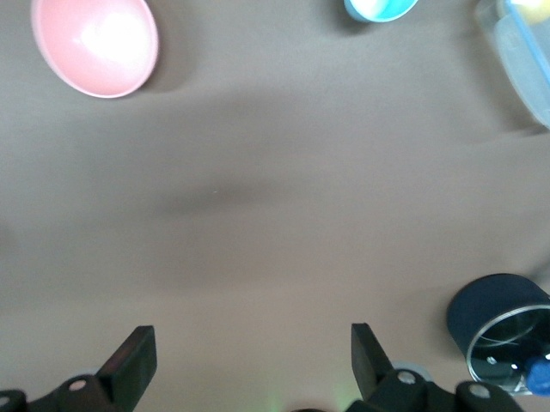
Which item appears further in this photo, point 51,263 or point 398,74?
point 51,263

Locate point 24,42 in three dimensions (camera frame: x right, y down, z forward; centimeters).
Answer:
(-32.5, -21.2, 42.4)

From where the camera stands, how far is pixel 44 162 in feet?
1.59

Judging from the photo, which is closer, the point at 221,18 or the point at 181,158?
the point at 221,18

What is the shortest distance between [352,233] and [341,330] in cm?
19.0

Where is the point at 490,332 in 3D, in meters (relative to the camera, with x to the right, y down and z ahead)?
(0.352, 0.207, 0.544)

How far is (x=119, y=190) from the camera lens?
1.631 feet

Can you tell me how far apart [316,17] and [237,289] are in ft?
1.37

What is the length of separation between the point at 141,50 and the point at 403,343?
0.62m

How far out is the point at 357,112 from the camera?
443mm

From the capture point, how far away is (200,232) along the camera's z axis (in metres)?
0.52

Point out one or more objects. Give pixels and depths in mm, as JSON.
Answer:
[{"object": "pink bowl", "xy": [94, 45], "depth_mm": 411}]

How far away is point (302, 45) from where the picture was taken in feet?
1.36

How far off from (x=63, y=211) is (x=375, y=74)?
0.50 metres

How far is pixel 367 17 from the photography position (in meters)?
0.35

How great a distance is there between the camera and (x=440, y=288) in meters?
0.55

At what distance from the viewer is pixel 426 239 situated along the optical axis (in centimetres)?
51.1

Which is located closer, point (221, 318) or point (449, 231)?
point (449, 231)
